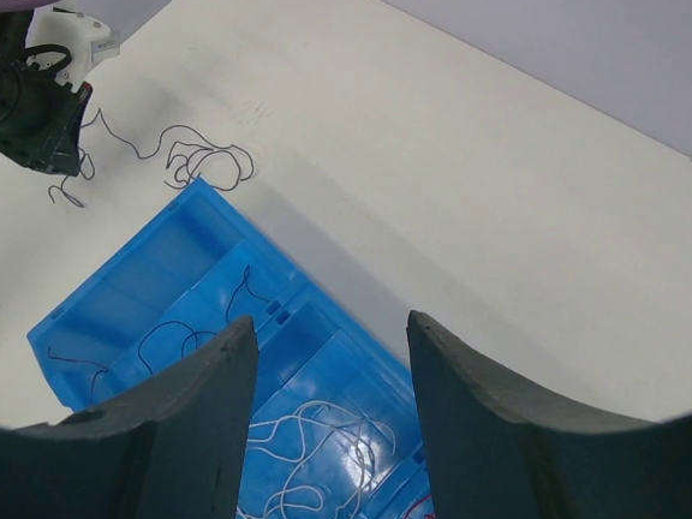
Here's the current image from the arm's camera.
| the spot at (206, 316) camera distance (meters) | 0.490 |
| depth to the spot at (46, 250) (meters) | 0.558 |
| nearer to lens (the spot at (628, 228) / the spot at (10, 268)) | spot at (628, 228) |
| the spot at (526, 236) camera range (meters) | 0.476 |
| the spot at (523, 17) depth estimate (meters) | 0.500 |
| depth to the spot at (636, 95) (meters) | 0.476 |
